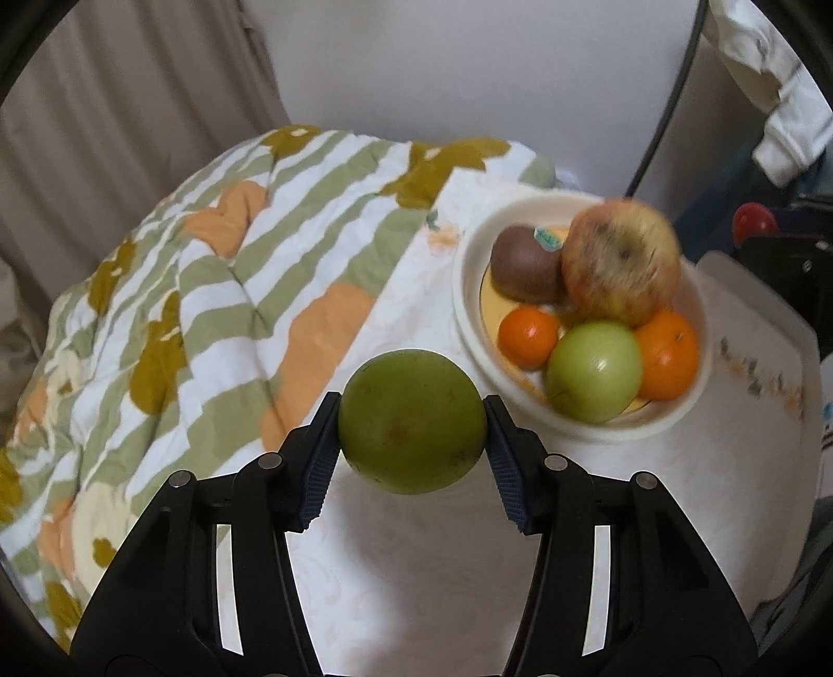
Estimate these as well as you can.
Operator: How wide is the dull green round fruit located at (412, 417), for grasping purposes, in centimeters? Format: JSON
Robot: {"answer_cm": 4.7}
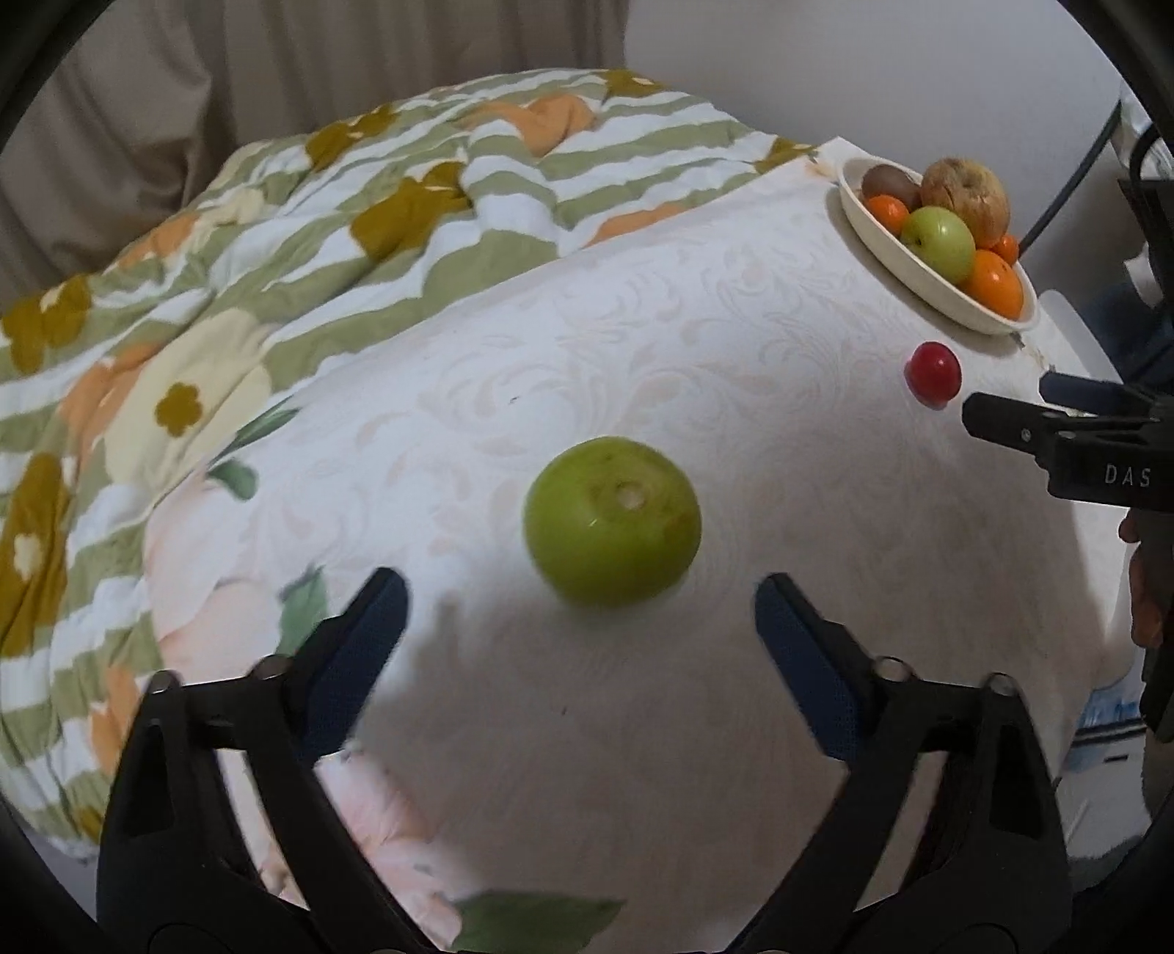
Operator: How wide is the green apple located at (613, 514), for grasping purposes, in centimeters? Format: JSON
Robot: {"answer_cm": 4.9}
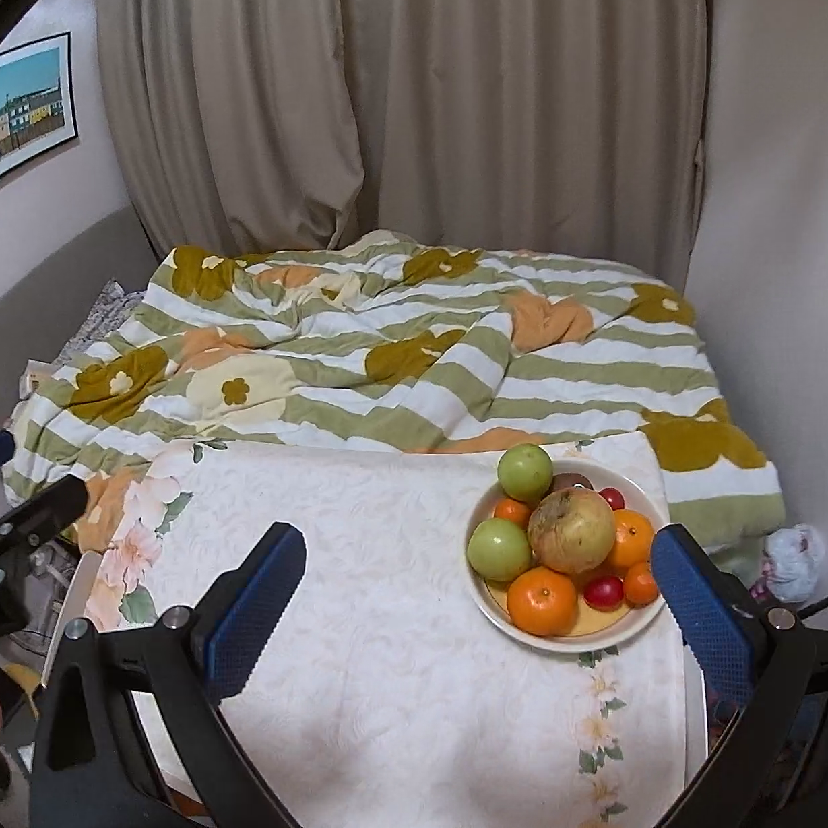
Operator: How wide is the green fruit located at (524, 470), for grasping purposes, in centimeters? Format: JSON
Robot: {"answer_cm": 5.2}
